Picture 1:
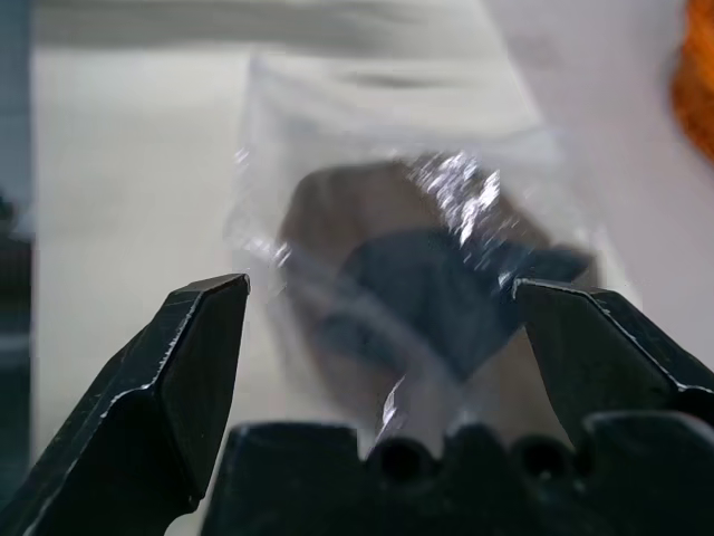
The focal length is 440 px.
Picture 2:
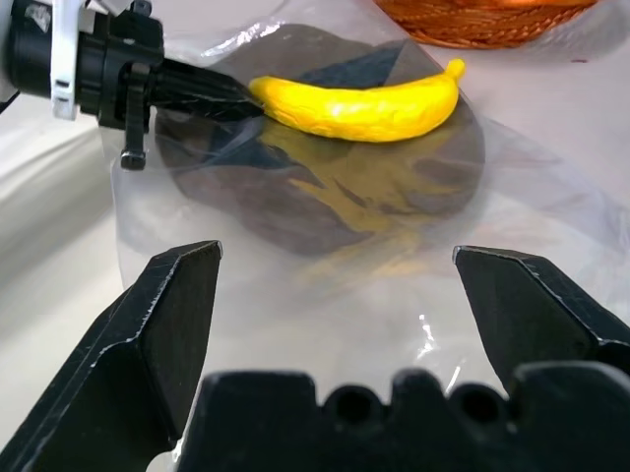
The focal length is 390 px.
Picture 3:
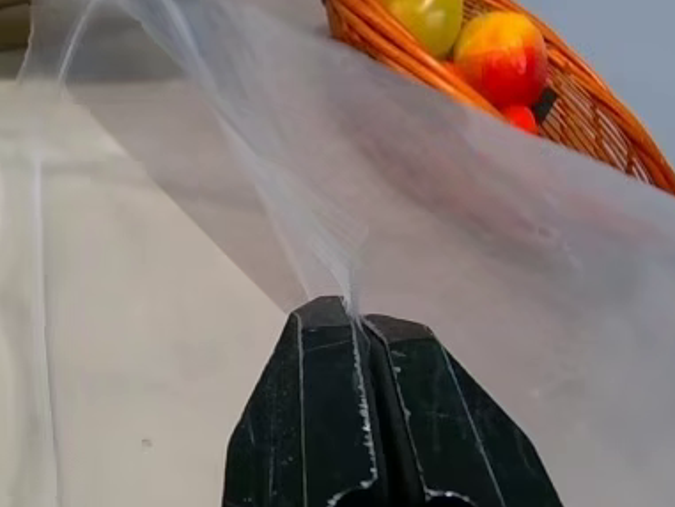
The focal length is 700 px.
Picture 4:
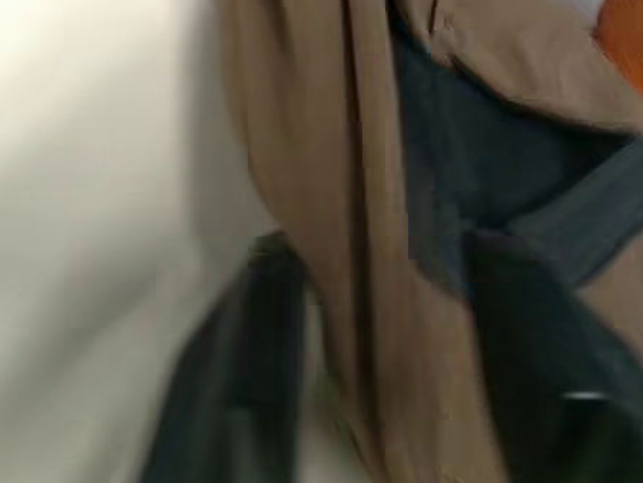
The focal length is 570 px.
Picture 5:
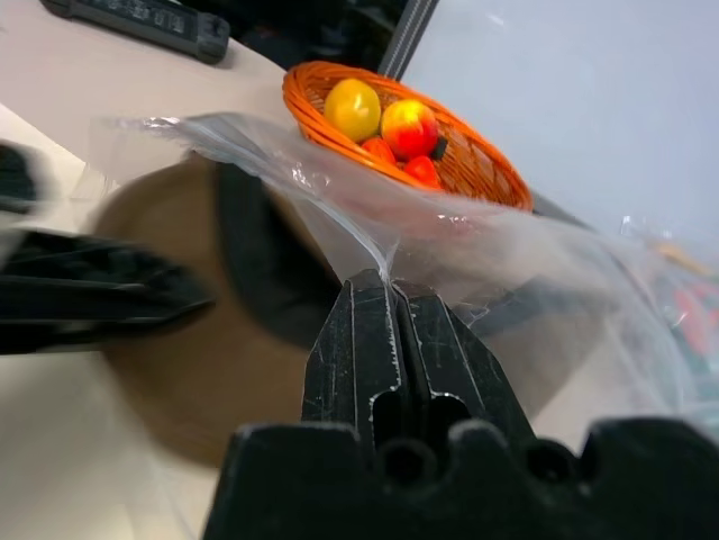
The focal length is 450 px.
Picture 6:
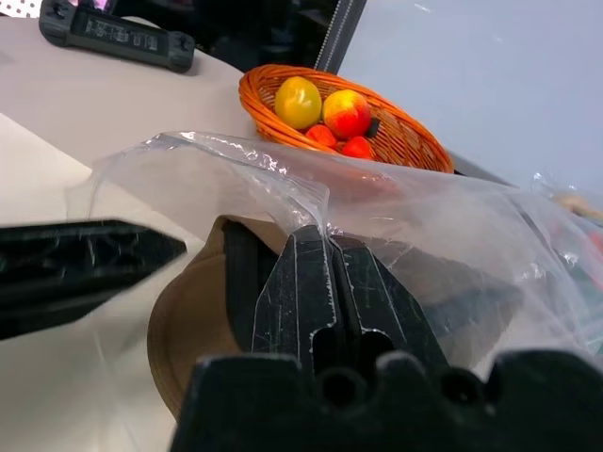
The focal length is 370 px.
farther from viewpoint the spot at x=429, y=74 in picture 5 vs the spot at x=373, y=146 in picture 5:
The spot at x=429, y=74 in picture 5.
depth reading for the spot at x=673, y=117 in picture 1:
40.4 cm.
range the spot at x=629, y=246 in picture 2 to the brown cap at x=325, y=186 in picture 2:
18.3 cm.
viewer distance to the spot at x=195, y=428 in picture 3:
19.8 cm.
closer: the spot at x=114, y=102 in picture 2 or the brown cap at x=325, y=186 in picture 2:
The spot at x=114, y=102 in picture 2.
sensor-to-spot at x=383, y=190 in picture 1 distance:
30.3 cm.
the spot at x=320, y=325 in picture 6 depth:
6.4 cm.
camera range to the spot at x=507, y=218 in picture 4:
18.5 cm.
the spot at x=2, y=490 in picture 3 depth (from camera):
15.8 cm.
